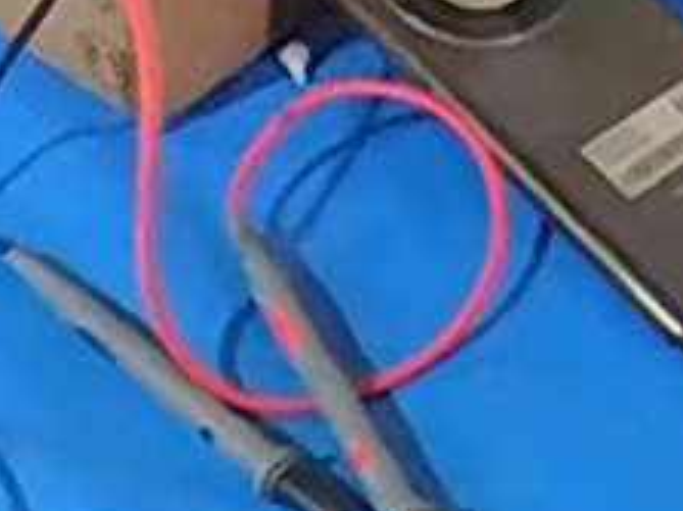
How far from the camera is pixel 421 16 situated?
20.97 inches

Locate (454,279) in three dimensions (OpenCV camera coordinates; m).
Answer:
(0.030, 0.006, 0.506)

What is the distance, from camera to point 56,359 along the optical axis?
19.75 inches

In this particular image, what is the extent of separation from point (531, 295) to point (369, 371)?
49 millimetres

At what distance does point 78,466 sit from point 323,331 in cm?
7.1

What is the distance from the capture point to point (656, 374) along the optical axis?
485 mm

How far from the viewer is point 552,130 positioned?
1.697 ft

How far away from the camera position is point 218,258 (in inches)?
20.43

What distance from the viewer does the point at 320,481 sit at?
0.47m

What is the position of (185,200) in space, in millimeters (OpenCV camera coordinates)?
(-43, -15, 540)

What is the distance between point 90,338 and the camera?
504 millimetres

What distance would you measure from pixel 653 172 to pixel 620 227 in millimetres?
19

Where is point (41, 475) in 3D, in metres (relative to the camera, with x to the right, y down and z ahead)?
(-0.074, 0.055, 0.482)

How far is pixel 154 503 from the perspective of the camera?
1.547 ft

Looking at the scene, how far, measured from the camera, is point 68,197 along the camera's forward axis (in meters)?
0.54

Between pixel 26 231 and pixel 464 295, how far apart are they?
12.3 centimetres

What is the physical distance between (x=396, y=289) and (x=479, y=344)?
1.10 inches
